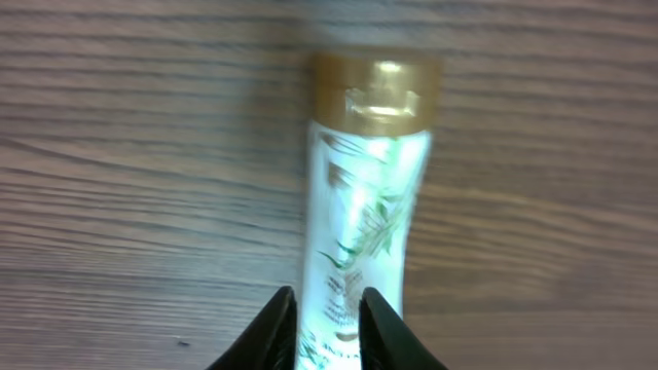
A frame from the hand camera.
Q: How far into the scene is point (497,34), counting from the camera? (Unit: cm) Format: JSON
A: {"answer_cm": 15.6}
Q: What distance separates point (512,164) from point (341,112)? (Unit: cm) Format: JSON
A: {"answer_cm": 10.9}
Q: How far off is point (150,83) from whoever took this picture? (Unit: cm) Format: JSON
A: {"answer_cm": 15.0}
Q: camera to point (344,51) distance pls
(Unit: cm) Format: JSON
A: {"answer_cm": 15.3}
